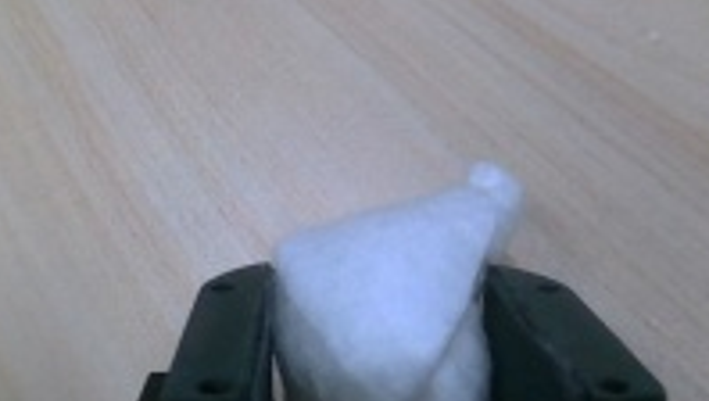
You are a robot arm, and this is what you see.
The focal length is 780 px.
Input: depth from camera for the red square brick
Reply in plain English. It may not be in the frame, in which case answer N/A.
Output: N/A
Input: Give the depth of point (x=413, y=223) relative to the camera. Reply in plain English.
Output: The distance between the camera and point (x=413, y=223) comes out to 100 millimeters.
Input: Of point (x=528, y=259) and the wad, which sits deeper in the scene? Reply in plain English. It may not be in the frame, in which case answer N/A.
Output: Of point (x=528, y=259) and the wad, the more remote from the camera is point (x=528, y=259).
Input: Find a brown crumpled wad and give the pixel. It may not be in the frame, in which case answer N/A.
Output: N/A
